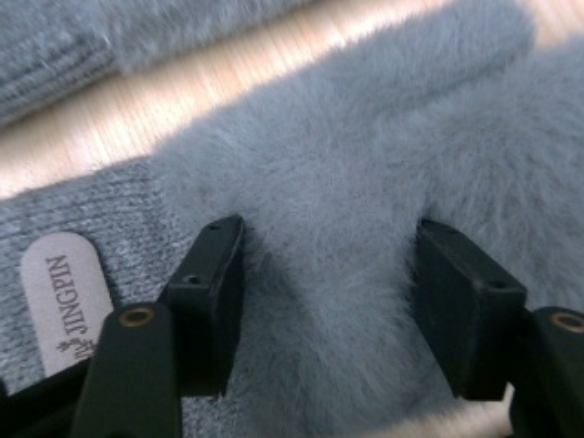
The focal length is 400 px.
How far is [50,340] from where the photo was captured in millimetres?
109

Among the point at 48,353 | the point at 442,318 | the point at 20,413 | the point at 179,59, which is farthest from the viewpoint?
the point at 179,59

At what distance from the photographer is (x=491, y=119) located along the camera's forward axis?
9.8 centimetres

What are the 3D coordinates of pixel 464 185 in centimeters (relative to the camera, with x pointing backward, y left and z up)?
(-9.8, -4.3, 0.8)

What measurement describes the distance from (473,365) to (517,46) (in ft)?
0.27

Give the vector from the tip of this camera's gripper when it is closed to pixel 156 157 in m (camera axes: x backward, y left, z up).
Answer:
(-0.006, 0.048, 0.025)

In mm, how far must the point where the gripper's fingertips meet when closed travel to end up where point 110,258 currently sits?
63

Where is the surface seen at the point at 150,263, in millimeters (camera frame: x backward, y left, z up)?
(-108, 38, -12)

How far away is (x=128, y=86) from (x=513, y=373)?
0.13 metres

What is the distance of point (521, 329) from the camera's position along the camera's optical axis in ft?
0.22

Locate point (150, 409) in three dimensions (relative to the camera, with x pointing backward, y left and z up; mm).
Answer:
(-46, 16, -22)

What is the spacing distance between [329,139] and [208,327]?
0.180 ft

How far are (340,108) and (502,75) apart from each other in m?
0.04

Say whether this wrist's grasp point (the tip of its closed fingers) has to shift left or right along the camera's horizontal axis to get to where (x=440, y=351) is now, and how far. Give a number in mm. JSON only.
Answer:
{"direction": "right", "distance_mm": 22}

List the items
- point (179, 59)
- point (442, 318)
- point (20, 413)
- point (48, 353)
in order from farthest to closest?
point (179, 59) > point (48, 353) > point (442, 318) > point (20, 413)

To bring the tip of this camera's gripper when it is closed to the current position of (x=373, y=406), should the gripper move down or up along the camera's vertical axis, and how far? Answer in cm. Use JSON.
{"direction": "down", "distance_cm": 3.8}

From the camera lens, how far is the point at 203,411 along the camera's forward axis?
97 millimetres

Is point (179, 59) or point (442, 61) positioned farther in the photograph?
point (179, 59)

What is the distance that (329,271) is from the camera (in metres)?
0.10

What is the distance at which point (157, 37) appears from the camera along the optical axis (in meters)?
0.12

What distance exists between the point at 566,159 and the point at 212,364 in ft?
0.32

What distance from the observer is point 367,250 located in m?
0.10

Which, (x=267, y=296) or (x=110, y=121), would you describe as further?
(x=110, y=121)

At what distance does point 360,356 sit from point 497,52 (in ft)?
0.27

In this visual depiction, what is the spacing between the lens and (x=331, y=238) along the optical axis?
9.6 centimetres

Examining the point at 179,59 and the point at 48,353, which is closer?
the point at 48,353

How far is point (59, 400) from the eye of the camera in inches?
2.38
